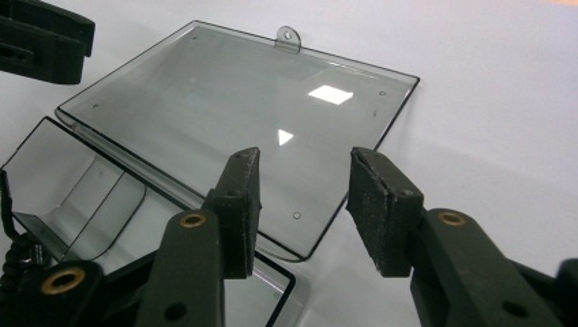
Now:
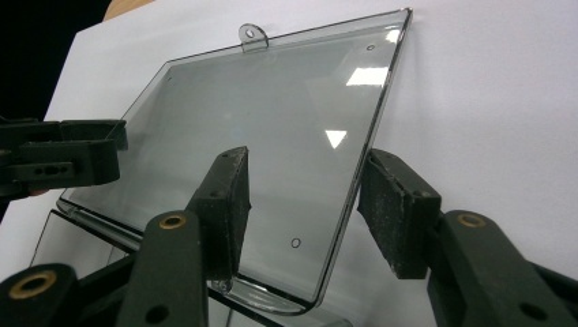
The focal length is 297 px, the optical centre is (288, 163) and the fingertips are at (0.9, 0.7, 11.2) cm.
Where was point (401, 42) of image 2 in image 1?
[407, 99]
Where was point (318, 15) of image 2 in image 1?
[347, 47]
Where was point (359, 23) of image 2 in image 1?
[379, 71]
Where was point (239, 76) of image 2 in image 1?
[265, 66]
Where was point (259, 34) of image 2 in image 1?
[295, 39]
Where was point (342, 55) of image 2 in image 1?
[360, 88]
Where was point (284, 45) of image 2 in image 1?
[313, 57]
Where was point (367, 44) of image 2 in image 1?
[380, 89]
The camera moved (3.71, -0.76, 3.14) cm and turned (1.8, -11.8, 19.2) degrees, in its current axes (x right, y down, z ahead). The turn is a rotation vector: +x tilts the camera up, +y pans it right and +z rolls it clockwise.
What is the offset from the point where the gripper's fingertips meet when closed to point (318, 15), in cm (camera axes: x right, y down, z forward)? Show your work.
In image 1: (347, 47)
Lens distortion: small
Corrected for the turn = (347, 47) rotated by (-1.8, 11.8, -19.2) degrees = (369, 28)
Parallax in x = 369 - 318 = 51 px
Pixels from centre = 369 - 288 = 81 px
Depth = (focal length * move right - pixels from centre * move ahead) / parallax = (297 * 3.71 - 81 * 3.14) / 51 = (1101.87 - 254.34) / 51 = 847.53 / 51 = 16.6 cm
Right of the camera = (x - centre x) * depth / focal length = (318 - 288) * 16.6 / 297 = 1.7 cm
Down from the camera = (y - centre y) * depth / focal length = (15 - 163) * 16.6 / 297 = -8.3 cm
Offset = (right, down, depth) - fingertips = (1.7, -8.3, 16.6) - (0.9, 0.7, 11.2) = (0.8, -9.0, 5.4) cm
Between the fingers? no
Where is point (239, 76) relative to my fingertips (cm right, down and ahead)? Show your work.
In image 1: (265, 66)
Lens distortion: small
Corrected for the turn = (265, 66) rotated by (-1.8, 11.8, -19.2) degrees = (296, 79)
Parallax in x = 296 - 239 = 57 px
Pixels from centre = 296 - 288 = 8 px
Depth = (focal length * move right - pixels from centre * move ahead) / parallax = (297 * 3.71 - 8 * 3.14) / 57 = (1101.87 - 25.12) / 57 = 1076.75 / 57 = 18.9 cm
Right of the camera = (x - centre x) * depth / focal length = (239 - 288) * 18.9 / 297 = -3.1 cm
Down from the camera = (y - centre y) * depth / focal length = (76 - 163) * 18.9 / 297 = -5.5 cm
Offset = (right, down, depth) - fingertips = (-3.1, -5.5, 18.9) - (0.9, 0.7, 11.2) = (-4.0, -6.2, 7.7) cm
Between the fingers? no
